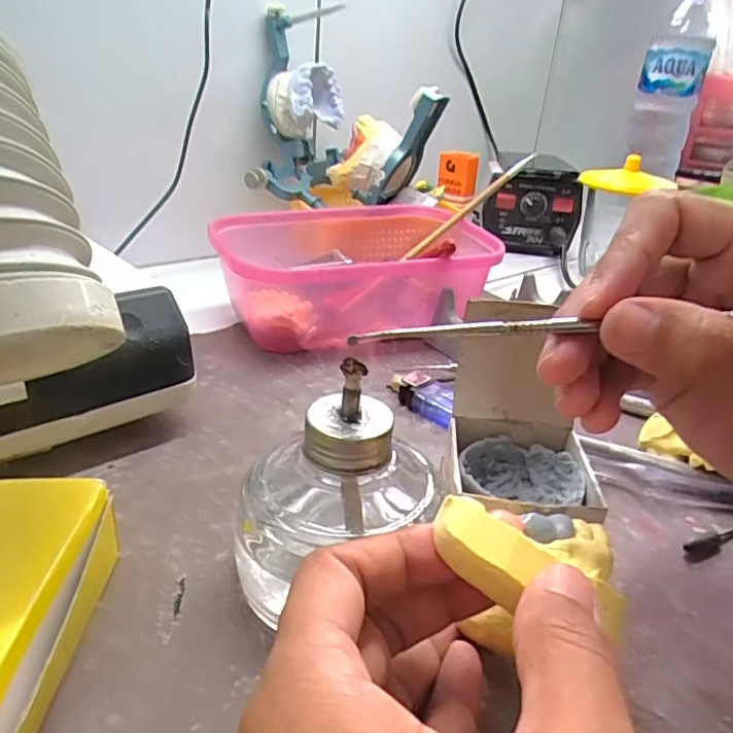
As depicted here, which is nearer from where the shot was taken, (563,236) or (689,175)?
(563,236)

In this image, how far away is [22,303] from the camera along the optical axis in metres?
0.146

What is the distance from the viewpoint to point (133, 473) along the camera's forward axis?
0.853ft

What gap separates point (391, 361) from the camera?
0.378 m

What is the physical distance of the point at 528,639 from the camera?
0.119m

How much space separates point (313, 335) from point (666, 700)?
26.6 centimetres

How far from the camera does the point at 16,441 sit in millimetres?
238

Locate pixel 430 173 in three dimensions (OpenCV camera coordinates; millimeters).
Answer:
(116, -348, 1050)

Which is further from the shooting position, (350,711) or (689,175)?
(689,175)

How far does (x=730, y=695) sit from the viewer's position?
0.609 ft

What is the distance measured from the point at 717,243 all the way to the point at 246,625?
0.635 ft

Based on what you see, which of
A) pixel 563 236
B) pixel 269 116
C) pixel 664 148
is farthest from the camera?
pixel 664 148

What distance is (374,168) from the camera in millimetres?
475

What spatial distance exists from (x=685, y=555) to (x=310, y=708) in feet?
0.640

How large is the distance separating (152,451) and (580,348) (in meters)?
0.199

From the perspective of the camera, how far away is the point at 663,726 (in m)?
0.175

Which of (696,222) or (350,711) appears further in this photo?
(696,222)

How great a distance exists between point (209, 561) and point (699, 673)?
6.81 inches

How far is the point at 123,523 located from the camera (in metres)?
0.232

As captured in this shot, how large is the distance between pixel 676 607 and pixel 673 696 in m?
0.038

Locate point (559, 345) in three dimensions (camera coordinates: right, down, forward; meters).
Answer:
(0.057, -0.006, 0.173)

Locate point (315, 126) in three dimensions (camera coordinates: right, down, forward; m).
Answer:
(-0.048, -0.225, 0.546)

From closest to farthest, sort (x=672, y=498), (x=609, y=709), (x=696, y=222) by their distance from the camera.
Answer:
(x=609, y=709)
(x=696, y=222)
(x=672, y=498)
